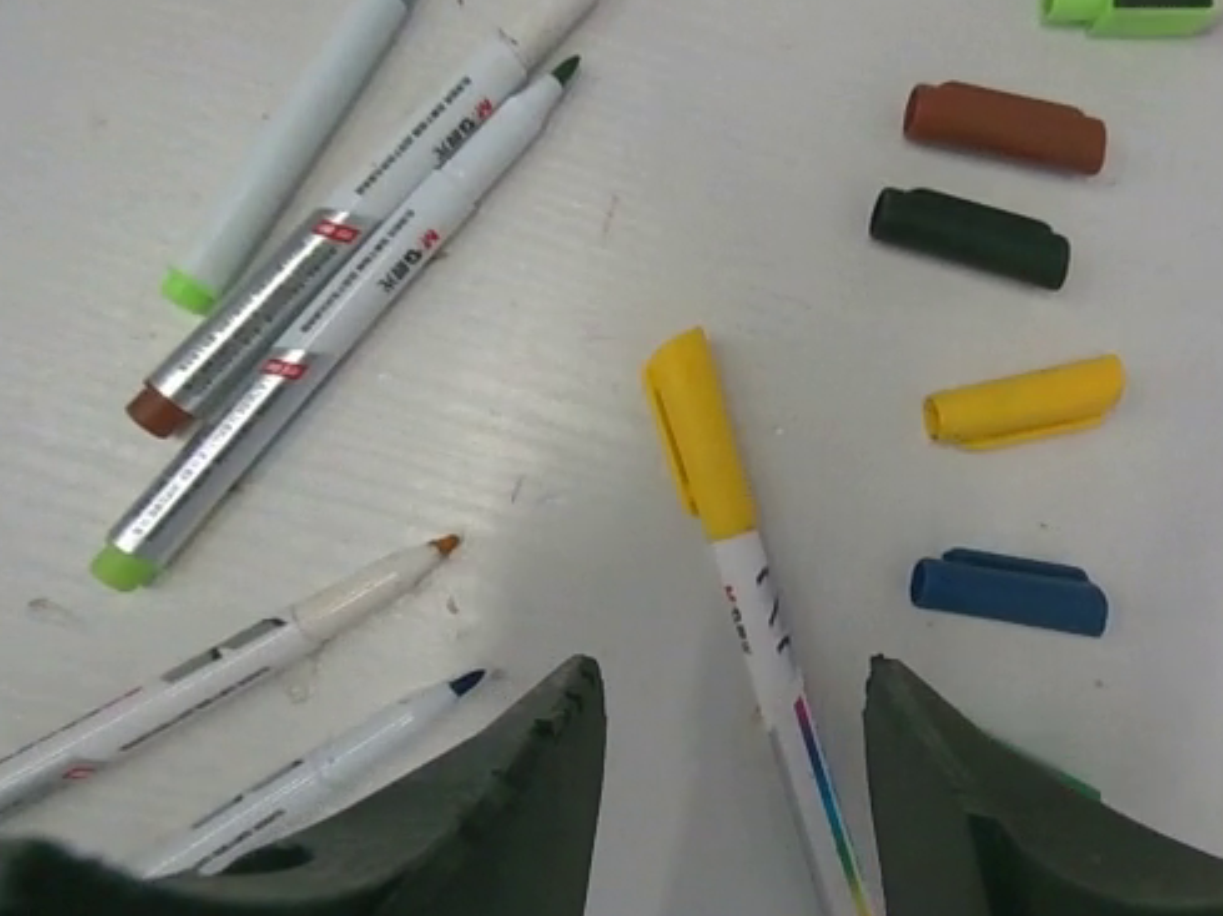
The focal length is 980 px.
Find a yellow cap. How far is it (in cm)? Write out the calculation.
Position in the image: (1067, 398)
Edges: (927, 429), (1121, 386)
Size in pixels = √((1121 − 927)² + (429 − 386)²) = 199 px
Actual size ≈ 4.3 cm
Distance = focal length × actual size ÷ size in pixels = 980 × 4.3 ÷ 199 = 21.2 cm
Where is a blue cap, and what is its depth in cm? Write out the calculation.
Position in the image: (1037, 595)
Edges: (914, 573), (1106, 606)
Size in pixels = √((1106 − 914)² + (606 − 573)²) = 195 px
Actual size ≈ 4.2 cm
Distance = focal length × actual size ÷ size in pixels = 980 × 4.2 ÷ 195 = 21.1 cm
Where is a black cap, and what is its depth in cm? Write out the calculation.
Position in the image: (922, 220)
Edges: (877, 207), (1069, 262)
Size in pixels = √((1069 − 877)² + (262 − 207)²) = 200 px
Actual size ≈ 4.2 cm
Distance = focal length × actual size ÷ size in pixels = 980 × 4.2 ÷ 200 = 20.6 cm
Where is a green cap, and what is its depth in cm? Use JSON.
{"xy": [118, 570], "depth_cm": 18.0}
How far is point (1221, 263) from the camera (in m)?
0.22
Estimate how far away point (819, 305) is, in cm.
20.5
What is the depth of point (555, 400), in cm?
19.8
